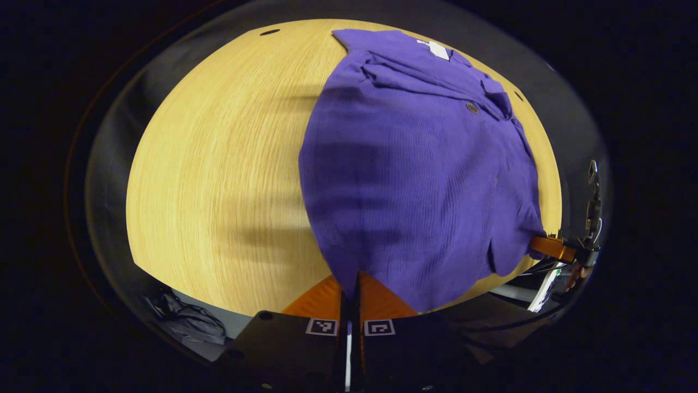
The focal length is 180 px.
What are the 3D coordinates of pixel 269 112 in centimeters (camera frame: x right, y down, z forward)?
(-9.2, -11.6, 16.2)

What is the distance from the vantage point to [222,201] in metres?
0.15

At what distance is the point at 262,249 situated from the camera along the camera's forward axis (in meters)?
0.16

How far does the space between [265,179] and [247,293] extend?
0.15 meters

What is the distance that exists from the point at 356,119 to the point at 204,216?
0.694 ft

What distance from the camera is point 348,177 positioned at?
162 mm

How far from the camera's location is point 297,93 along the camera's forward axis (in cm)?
16.7

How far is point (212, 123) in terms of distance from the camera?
0.502 ft

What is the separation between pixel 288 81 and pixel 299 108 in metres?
0.06

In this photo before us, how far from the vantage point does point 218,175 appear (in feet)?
0.51

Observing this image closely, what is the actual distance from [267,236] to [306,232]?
0.134 ft

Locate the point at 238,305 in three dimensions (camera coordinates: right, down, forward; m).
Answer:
(-0.140, 0.150, 0.149)

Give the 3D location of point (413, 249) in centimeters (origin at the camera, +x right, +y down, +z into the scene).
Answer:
(6.3, 5.4, 15.8)

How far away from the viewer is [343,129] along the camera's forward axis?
0.17 meters

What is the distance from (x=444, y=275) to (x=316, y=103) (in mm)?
263

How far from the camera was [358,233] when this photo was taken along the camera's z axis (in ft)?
0.51

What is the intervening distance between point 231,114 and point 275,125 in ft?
0.24

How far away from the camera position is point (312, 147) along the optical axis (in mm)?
165
